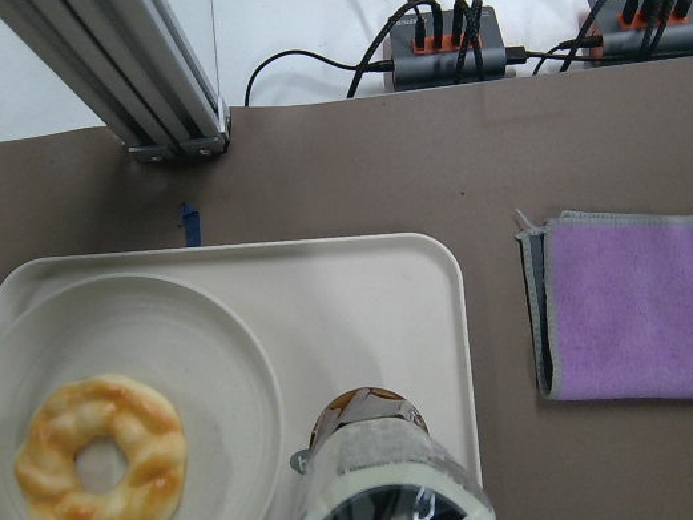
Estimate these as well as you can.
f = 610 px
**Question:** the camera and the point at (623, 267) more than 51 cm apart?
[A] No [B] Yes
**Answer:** [A]

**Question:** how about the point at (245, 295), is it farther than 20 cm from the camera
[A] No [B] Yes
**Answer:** [B]

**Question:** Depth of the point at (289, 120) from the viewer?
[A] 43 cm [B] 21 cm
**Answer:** [A]

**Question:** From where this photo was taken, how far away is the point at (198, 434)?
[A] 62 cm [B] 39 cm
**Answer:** [B]

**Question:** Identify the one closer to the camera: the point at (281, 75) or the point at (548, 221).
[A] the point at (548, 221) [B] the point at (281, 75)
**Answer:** [A]

